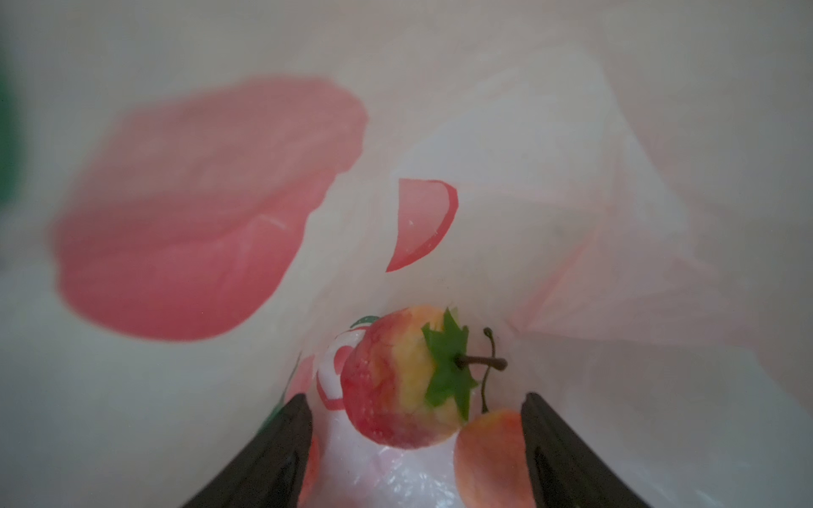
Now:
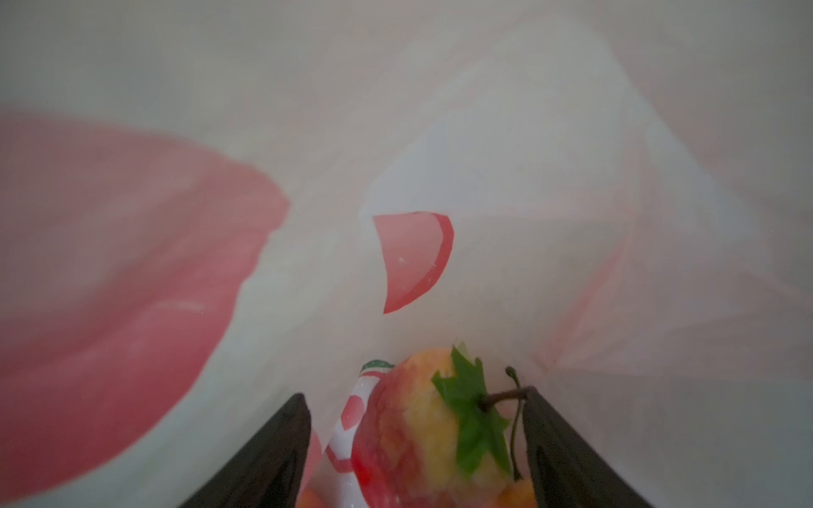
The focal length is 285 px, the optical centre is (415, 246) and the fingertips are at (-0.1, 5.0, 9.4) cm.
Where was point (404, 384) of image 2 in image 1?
[398, 326]
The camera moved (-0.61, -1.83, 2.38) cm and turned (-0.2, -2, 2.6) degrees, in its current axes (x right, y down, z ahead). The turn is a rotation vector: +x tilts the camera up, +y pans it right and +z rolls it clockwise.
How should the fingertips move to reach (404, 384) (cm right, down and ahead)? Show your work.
Same point in image 1: (398, 326)
Lens distortion: small
With the camera's turn undone = (398, 326) rotated by (0.2, 2, -2.6) degrees = (412, 325)
Shift in y = 325 − 384 = -59 px
Pixels from centre = 325 − 246 = 79 px
Depth = (focal length × move down − pixels from centre × move ahead) ÷ shift = (285 × (-1.83) − 79 × 2.38) ÷ (-59) = (-521.55 − 188.02) ÷ (-59) = -709.57 ÷ (-59) = 12.0 cm
Right of the camera ≈ -0.5 cm
Down from the camera ≈ 5.5 cm
From the fingertips = (right, down, depth) − fingertips = (-0.5, 5.5, 12.0) − (-0.1, 5.0, 9.4) = (-0.4, 0.5, 2.6) cm
Between the fingers? no
